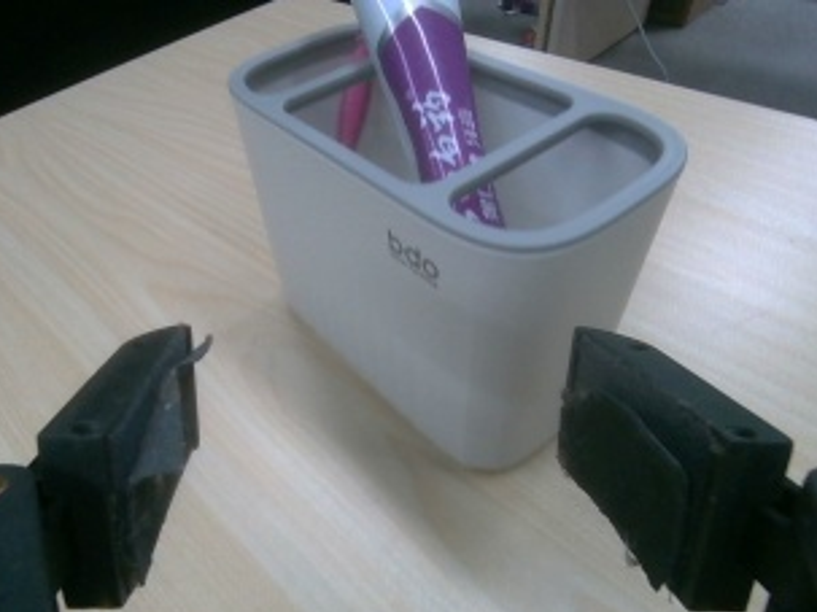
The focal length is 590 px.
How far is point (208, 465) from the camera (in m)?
0.235
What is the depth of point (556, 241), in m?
0.142
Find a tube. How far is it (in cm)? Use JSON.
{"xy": [430, 82], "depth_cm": 19.0}
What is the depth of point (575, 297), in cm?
16.1
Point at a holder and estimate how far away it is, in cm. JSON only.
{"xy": [457, 254], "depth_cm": 15.4}
